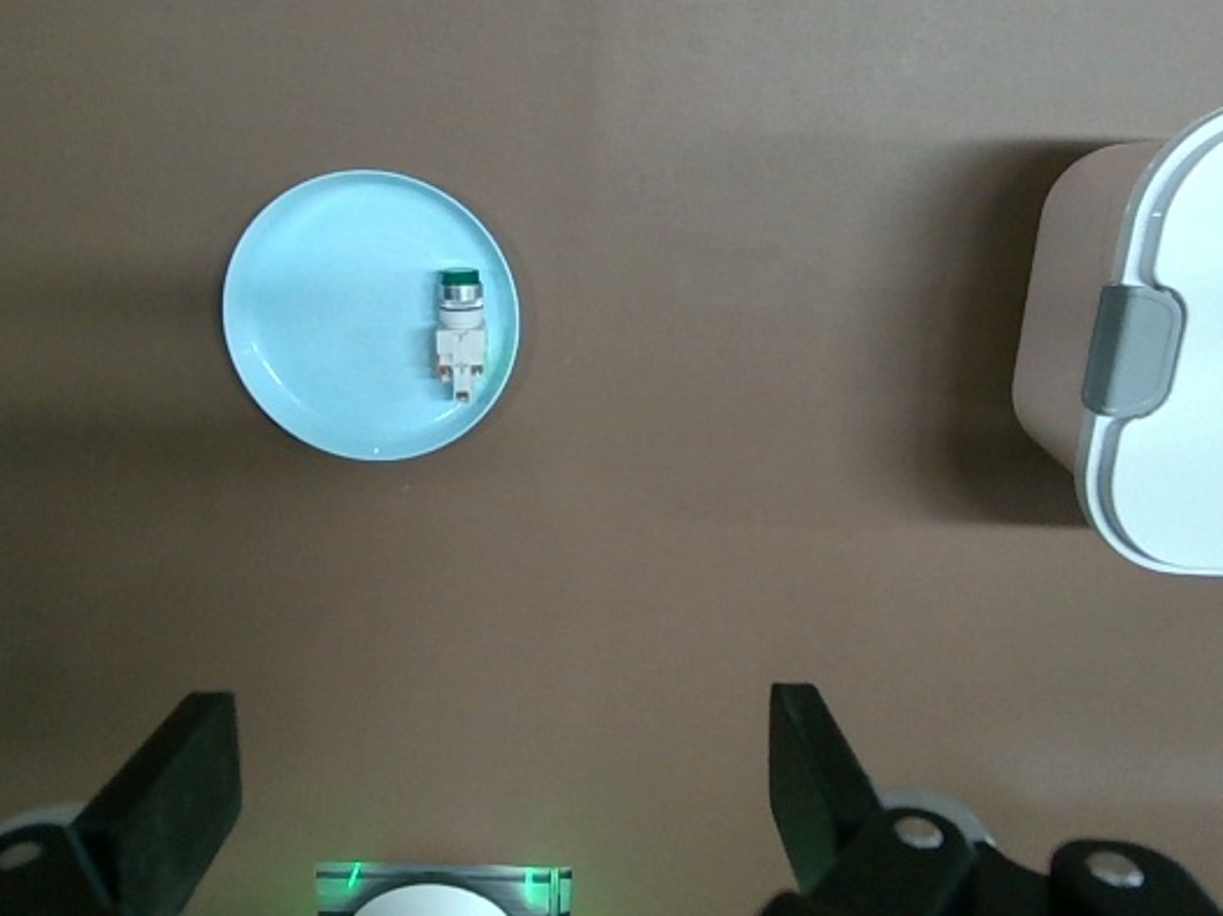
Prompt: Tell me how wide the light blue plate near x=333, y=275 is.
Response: About 18.5 cm across.

